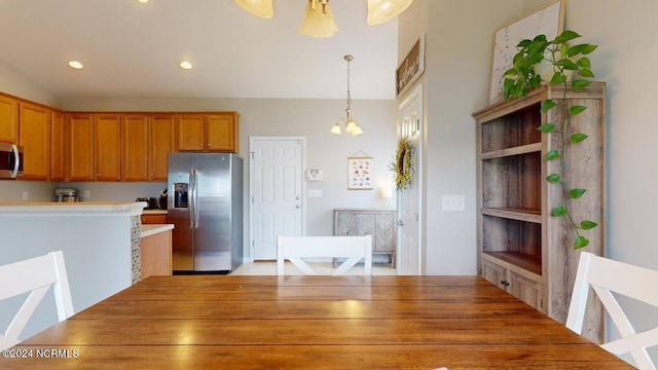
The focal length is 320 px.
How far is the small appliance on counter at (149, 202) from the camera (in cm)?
469.1
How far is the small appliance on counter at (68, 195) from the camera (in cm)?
462.9
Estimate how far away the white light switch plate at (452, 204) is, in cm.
230.3
